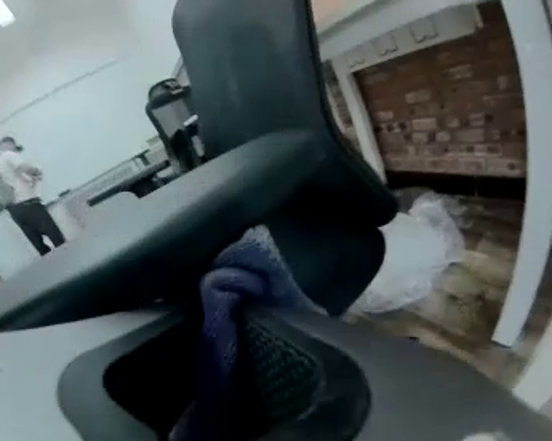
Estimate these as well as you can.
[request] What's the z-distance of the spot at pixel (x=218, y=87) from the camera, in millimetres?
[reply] 440
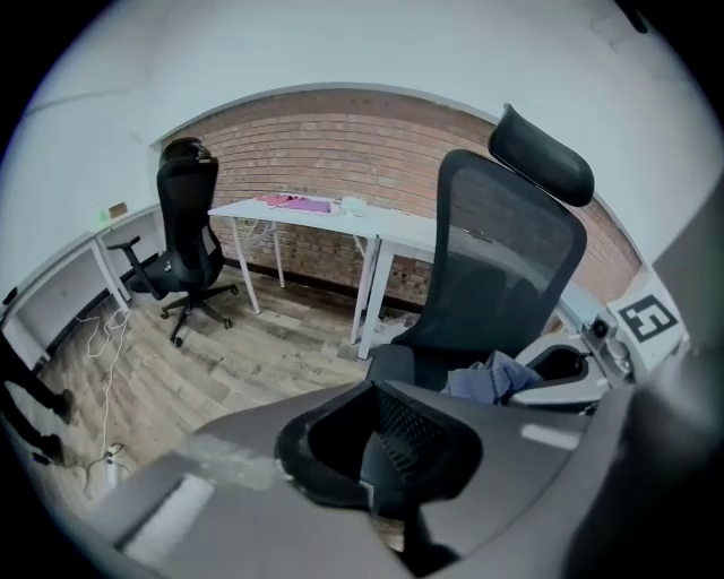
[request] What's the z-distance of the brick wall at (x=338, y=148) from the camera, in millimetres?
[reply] 809
